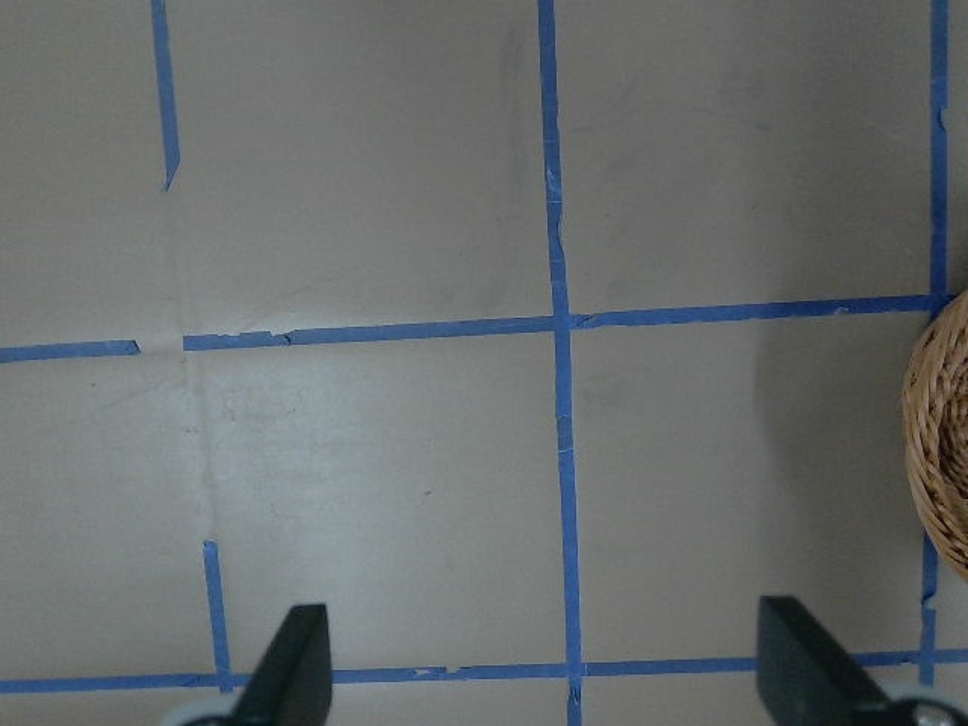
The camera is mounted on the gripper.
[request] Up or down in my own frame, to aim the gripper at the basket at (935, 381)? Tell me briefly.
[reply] Move up.
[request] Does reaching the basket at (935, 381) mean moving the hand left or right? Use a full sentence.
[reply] To line up with the basket, the gripper must shift right.
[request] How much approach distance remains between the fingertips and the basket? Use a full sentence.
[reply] Along the gripper's pointing direction, the basket lies ahead of the fingertips by 21.8 centimeters.
